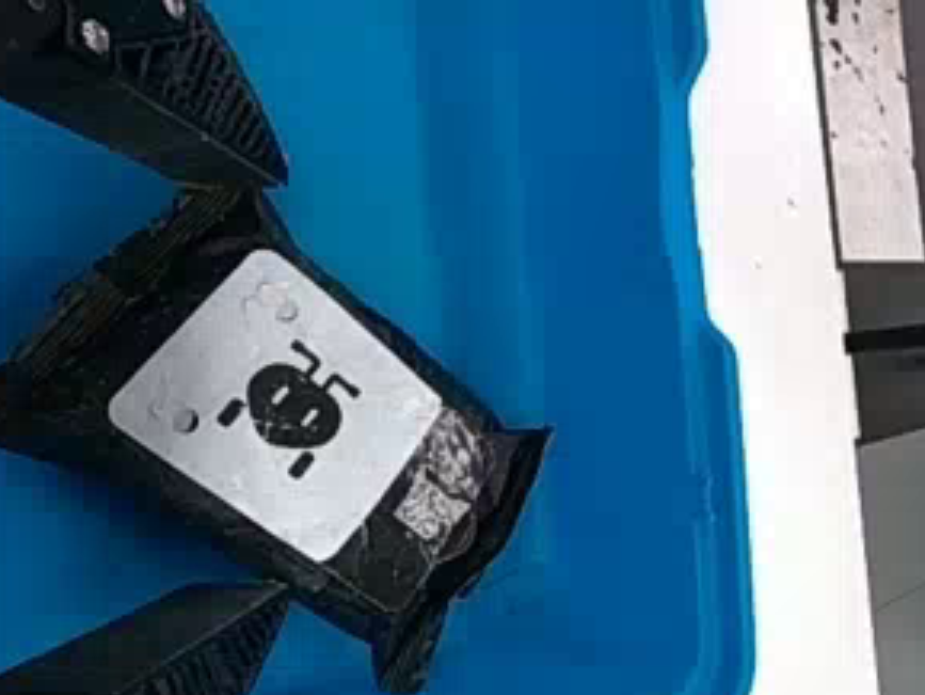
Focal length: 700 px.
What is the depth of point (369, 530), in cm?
18.1
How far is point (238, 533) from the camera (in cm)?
16.5
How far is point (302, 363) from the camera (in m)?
0.173
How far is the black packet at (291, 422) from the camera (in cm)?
17.8
